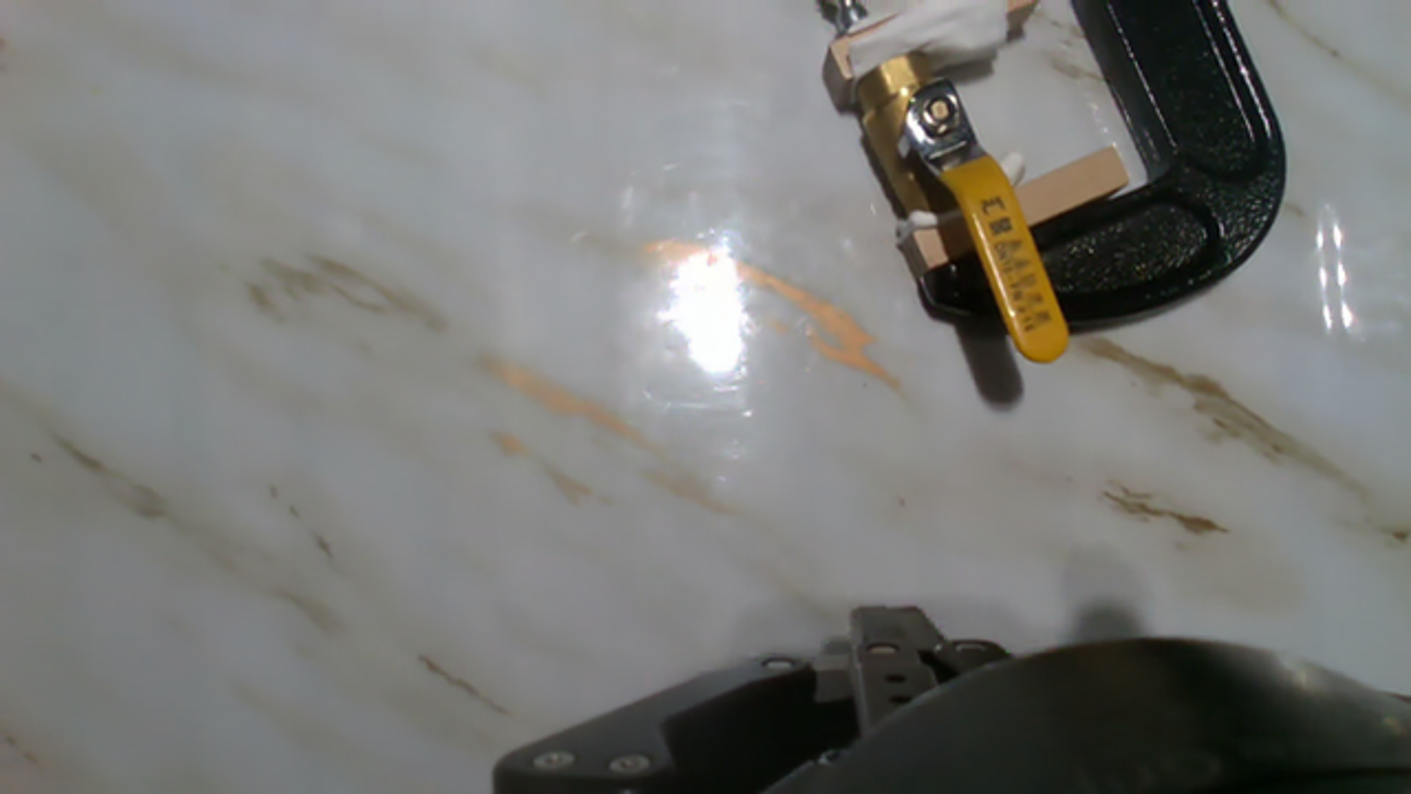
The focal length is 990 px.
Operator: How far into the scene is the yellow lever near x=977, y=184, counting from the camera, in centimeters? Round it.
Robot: 31
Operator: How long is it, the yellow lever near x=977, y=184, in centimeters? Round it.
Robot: 7
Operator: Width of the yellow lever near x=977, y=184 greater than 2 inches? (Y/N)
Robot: N
